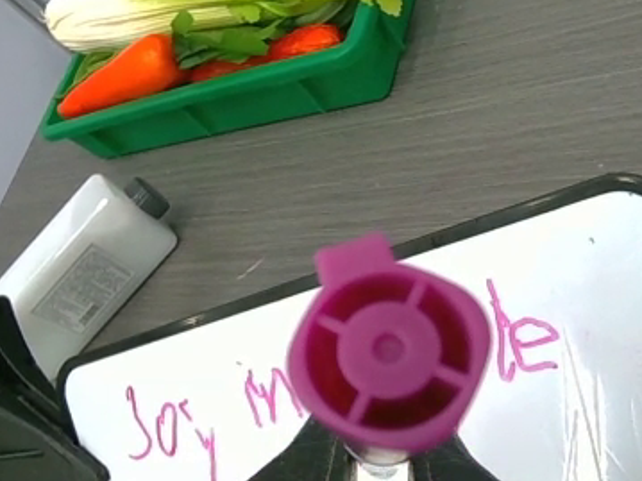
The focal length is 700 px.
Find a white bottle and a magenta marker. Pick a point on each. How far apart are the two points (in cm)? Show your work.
White bottle: at (104, 242), depth ~ 52.8 cm
Magenta marker: at (387, 362), depth ~ 6.0 cm
Gap across the image ~ 23.0 cm
Depth gap = 52.8 - 6.0 = 46.8 cm
Straight-line distance = sqrt(gap across the image**2 + depth gap**2) = sqrt(23.0**2 + 46.8**2) = 52.1 cm
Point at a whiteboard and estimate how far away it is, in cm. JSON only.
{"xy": [605, 412], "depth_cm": 23.0}
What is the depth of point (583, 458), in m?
0.235
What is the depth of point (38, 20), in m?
0.845
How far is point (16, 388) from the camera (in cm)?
35.1
